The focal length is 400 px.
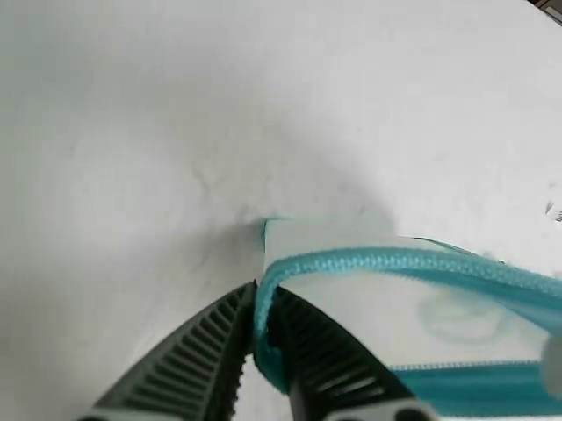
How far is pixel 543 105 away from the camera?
0.348m

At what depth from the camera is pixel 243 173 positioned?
30.1 centimetres

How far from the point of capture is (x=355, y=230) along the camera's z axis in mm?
312

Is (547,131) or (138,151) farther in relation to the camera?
(547,131)

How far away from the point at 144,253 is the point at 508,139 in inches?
12.25

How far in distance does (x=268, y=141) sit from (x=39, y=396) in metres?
0.239

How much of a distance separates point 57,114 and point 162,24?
10.1 centimetres

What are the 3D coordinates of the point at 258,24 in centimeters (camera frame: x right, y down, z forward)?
(-1.7, -14.6, 31.0)

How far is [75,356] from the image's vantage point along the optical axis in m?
0.273

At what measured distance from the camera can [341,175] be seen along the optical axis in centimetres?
31.3

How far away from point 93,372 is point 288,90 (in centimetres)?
24.9

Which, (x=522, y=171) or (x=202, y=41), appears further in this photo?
(x=522, y=171)

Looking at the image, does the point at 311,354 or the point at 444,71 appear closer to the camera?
the point at 311,354

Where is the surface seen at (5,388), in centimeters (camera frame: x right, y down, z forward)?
(-18.5, 11.9, 26.5)

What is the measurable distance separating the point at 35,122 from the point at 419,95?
29.2 centimetres

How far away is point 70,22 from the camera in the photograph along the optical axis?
28.8 centimetres

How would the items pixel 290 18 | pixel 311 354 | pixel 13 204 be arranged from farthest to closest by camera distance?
pixel 290 18 → pixel 13 204 → pixel 311 354

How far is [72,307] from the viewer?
0.902ft

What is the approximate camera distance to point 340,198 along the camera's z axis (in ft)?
1.024

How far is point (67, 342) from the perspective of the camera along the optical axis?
27.3 centimetres

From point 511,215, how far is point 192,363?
0.326 metres

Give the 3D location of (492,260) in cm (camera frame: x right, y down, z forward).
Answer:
(17.5, 4.0, 33.0)

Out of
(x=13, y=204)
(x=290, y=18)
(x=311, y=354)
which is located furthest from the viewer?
(x=290, y=18)
